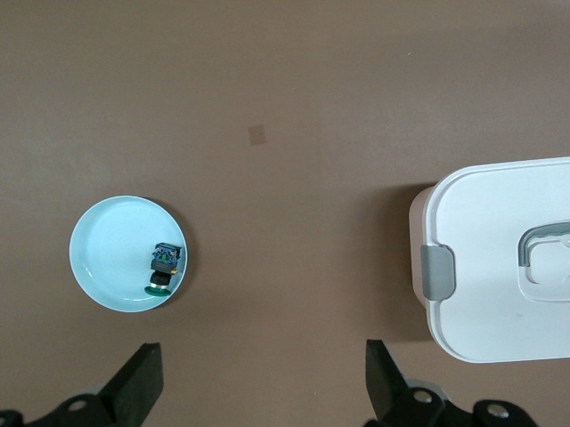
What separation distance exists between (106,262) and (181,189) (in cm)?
17.3

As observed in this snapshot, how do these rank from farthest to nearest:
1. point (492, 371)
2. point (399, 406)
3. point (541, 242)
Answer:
point (492, 371)
point (541, 242)
point (399, 406)

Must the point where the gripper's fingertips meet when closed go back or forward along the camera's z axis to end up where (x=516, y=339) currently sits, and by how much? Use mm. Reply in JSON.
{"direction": "forward", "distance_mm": 236}

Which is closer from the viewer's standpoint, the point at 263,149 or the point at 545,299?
the point at 545,299

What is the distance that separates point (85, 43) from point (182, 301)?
16.92 inches

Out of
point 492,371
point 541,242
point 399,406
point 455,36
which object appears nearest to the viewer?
point 399,406

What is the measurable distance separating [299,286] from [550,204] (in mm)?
348

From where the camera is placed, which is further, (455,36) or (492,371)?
(492,371)

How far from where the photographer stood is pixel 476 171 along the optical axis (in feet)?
1.244

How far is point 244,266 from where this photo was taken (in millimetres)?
552

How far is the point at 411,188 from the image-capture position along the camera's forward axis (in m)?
0.536

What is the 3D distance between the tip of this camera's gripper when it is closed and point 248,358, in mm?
438

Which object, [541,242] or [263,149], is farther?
[263,149]

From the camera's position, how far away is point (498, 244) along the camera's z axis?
39.1 cm

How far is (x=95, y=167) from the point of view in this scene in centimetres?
54.3

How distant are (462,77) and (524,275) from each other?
0.307 meters

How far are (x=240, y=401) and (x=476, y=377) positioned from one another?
15.36 inches

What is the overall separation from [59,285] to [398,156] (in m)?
0.584

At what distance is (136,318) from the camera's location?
1.847ft

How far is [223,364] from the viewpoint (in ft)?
1.858

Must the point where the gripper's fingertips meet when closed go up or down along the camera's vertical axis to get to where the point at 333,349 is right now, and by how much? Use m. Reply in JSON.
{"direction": "down", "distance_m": 0.153}

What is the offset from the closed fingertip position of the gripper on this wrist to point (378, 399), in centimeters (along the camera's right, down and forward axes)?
(4.4, 0.6, -3.6)

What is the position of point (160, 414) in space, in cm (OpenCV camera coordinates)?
(-21.4, 33.3, 57.6)

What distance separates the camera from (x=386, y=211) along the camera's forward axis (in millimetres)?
540

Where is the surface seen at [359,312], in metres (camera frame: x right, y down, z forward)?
(0.115, 0.154, 0.555)

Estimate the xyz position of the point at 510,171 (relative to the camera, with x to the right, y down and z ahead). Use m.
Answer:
(0.246, -0.051, 0.378)

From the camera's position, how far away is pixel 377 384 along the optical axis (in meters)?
0.128
